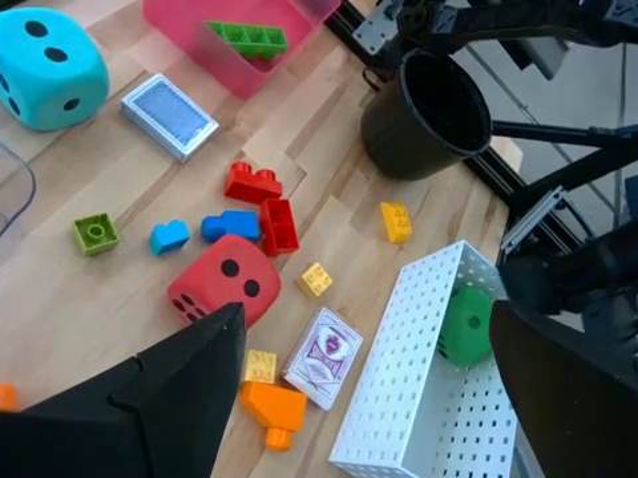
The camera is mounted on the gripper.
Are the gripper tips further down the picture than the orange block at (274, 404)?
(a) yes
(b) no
(b)

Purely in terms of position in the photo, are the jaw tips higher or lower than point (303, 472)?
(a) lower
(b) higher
(b)

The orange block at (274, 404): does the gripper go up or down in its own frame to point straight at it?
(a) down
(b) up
(a)

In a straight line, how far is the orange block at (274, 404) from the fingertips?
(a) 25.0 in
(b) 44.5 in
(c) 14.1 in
(c)

